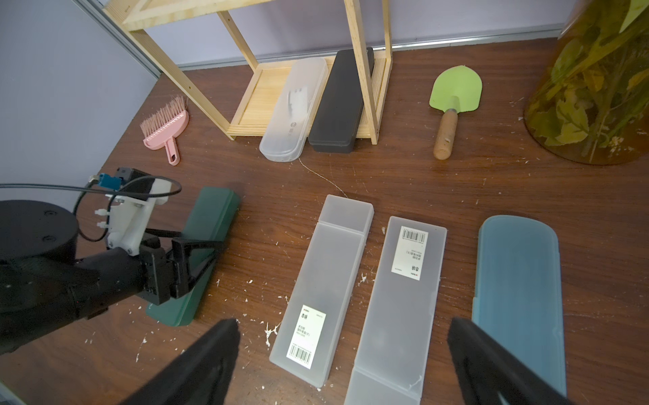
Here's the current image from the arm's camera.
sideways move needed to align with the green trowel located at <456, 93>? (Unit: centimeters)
right: 19.5 cm

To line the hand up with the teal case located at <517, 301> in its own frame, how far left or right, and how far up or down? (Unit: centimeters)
right: 18.9 cm, down: 10.4 cm

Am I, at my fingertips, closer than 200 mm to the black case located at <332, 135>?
no

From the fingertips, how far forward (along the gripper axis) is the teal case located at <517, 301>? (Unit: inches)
about 4.3 in

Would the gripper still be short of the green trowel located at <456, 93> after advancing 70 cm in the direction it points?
no

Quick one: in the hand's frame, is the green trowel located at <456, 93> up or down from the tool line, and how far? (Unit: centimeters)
up: 7.2 cm

